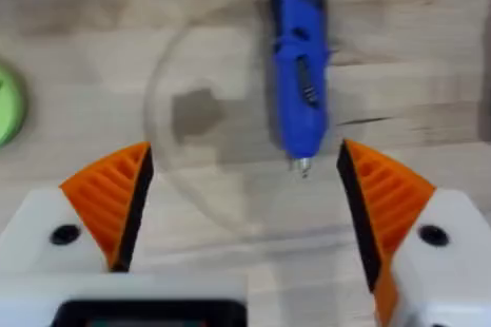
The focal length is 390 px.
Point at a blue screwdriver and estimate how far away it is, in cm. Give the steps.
Position in the image: (299, 0)
Opposite edges: (274, 63), (327, 59)
Size in pixels = sqrt((327 - 274)**2 + (63 - 59)**2) = 53 px
Real size ~ 5.0 cm
Depth = focal length * real size / size in pixels = 390 * 5.0 / 53 = 36.8 cm
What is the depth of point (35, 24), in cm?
35.9
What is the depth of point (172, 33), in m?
0.372
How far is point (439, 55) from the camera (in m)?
0.402
